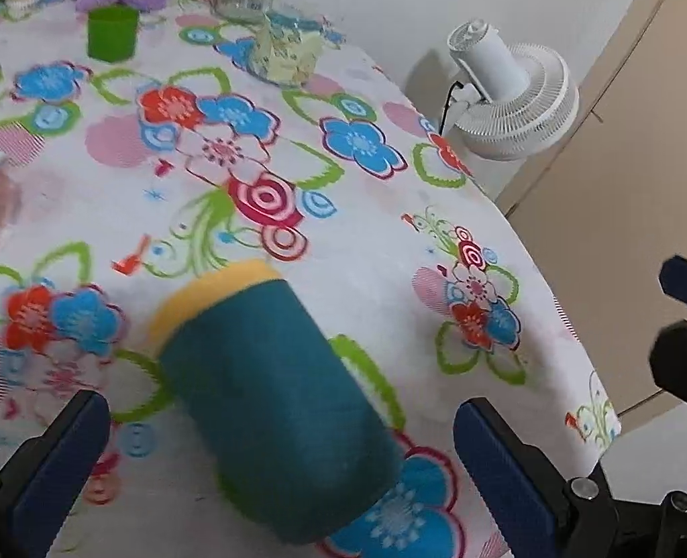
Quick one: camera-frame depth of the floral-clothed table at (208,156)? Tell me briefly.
Its depth is about 27.5 cm.
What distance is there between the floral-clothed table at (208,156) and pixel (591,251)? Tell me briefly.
Best guess: 117.7 cm.
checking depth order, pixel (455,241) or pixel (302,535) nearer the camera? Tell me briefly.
pixel (302,535)
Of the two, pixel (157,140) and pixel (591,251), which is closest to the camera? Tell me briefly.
Should be pixel (157,140).
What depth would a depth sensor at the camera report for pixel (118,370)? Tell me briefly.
It's 17.0 cm away.
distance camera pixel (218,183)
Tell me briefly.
26.3 cm or so.
